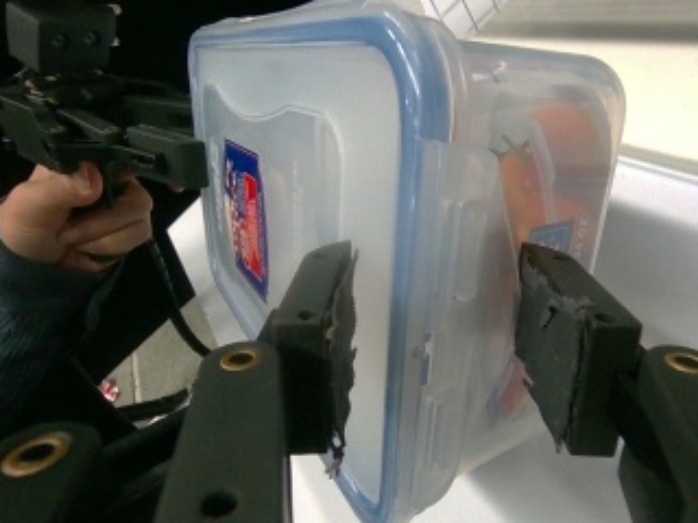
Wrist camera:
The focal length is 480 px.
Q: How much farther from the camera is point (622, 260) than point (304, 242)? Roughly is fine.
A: 5 cm
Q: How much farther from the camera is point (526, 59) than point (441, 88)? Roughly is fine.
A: 2 cm
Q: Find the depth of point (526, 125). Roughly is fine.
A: 10 cm
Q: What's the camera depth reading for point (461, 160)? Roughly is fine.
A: 8 cm
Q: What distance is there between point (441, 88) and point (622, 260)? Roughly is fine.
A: 17 cm
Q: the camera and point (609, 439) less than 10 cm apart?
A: yes
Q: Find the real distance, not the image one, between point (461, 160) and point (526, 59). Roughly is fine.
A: 4 cm
